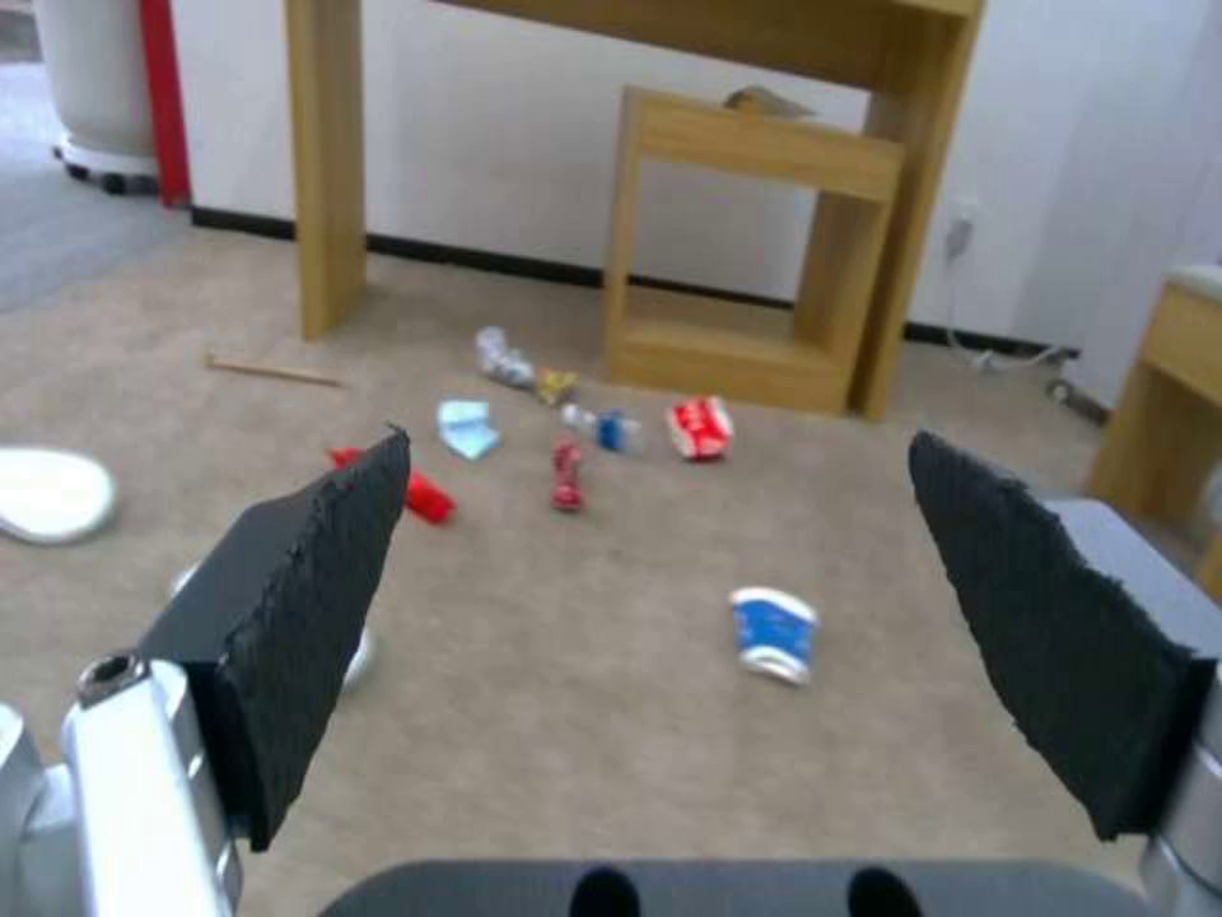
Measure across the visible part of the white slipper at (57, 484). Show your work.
Actual size ≈ 12.9 cm
Opposite edges: (57, 450), (57, 544)
Apparent size = 544 − 450 = 94 px
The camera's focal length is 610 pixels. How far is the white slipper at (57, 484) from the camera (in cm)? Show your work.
Depth = focal length × actual size / apparent size = 610 × 12.9 / 94 = 83.7 cm
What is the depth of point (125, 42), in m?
1.829
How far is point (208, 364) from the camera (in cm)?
119.5
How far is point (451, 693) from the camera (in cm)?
70.0
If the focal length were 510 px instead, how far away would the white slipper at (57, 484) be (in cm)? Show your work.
Depth = focal length × actual size / apparent size = 510 × 12.9 / 94 = 70.0 cm
